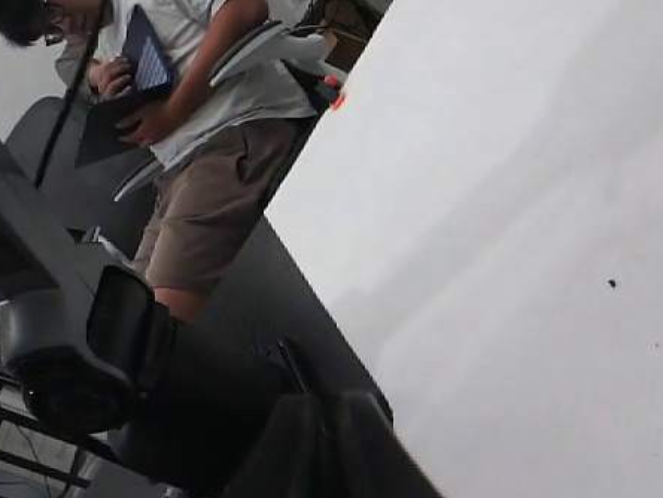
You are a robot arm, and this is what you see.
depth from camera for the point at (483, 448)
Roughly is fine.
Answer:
Close to 319 millimeters.
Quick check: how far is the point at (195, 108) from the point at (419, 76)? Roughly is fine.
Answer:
Somewhere around 915 millimeters.
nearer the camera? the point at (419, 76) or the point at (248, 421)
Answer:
That's the point at (248, 421).
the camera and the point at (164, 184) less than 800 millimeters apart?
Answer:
no
